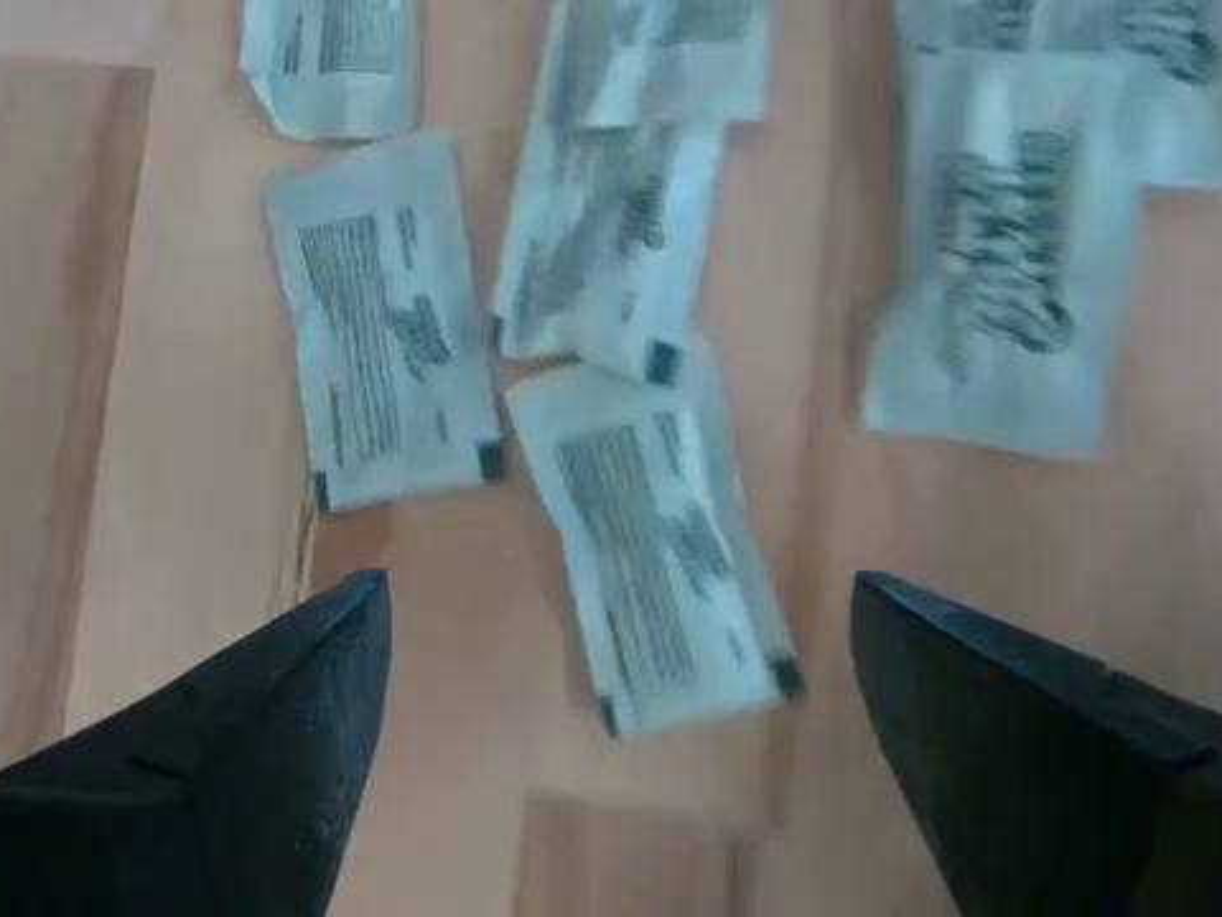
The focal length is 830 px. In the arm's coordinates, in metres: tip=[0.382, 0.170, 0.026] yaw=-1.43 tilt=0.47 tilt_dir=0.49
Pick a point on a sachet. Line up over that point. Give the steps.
Sachet: at (655, 551)
Where the gripper would land: (649, 584)
Error right in the image: about 0.002 m
Error up in the image: about 0.005 m
Image right, in the arm's axes = (cos(yaw), sin(yaw)) = (cos(-1.43), sin(-1.43)) = (0.140, -0.990)
Image up, in the arm's axes = (-sin(yaw), cos(yaw)) = (0.990, 0.140)
Move = error right * image right + error up * image up = 0.002 * (0.140, -0.990) + 0.005 * (0.990, 0.140) = (0.005, -0.001) m
New position = tip + move = (0.382, 0.170) + (0.005, -0.001) = (0.387, 0.169) m
Distance to move = sqrt(0.005^2 + (-0.001)^2) = 0.005 m
Already lined up (within 0.02 m)? 0.005 < 0.02, so yes
